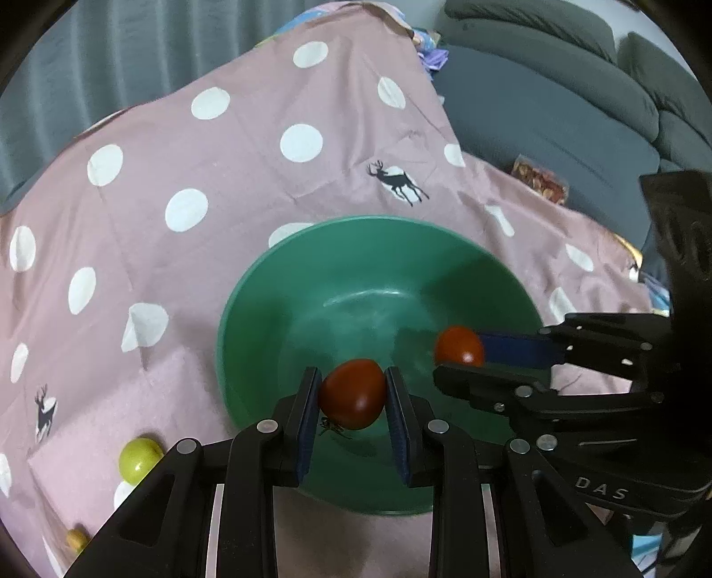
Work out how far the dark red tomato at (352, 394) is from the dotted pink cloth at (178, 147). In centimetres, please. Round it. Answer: ~44 cm
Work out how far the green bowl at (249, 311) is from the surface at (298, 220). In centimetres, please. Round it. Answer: ~20 cm
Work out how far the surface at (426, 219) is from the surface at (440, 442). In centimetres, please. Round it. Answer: ~35 cm
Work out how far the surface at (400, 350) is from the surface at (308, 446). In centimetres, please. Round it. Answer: ~16 cm
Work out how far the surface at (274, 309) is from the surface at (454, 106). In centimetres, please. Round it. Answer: ~57 cm
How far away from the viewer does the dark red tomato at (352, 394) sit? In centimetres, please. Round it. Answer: ~10 cm
